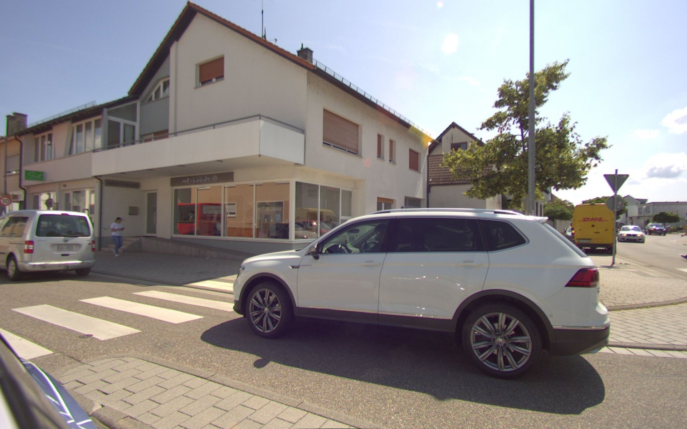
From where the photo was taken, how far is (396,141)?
64.3 feet

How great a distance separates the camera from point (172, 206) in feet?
56.8

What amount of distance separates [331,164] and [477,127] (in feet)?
21.1

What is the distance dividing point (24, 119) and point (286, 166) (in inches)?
1106

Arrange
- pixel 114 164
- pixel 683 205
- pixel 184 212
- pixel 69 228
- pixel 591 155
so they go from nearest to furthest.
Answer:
pixel 591 155
pixel 69 228
pixel 114 164
pixel 184 212
pixel 683 205

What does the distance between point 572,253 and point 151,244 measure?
55.1 ft

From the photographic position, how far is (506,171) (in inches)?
360

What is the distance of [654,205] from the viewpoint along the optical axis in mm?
73504

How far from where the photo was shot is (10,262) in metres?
8.91

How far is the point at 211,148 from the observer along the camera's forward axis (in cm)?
1220

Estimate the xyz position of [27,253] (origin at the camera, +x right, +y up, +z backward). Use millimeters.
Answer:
(-7404, -923, -8493)

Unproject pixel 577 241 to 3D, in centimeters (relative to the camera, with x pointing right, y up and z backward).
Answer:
(227, -26, -339)

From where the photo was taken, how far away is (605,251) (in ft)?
11.0

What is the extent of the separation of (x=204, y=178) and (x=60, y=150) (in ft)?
34.2

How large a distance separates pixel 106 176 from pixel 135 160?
11.8 feet

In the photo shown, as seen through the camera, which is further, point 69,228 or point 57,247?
point 69,228

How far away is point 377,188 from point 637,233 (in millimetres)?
27344

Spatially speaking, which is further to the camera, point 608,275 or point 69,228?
point 69,228

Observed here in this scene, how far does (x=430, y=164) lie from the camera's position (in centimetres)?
2566

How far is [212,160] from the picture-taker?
12.2 m

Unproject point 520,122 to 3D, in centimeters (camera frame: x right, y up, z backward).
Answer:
(445, 215, -872)

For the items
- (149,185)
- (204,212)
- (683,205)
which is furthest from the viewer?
(683,205)

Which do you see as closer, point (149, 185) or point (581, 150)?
point (581, 150)
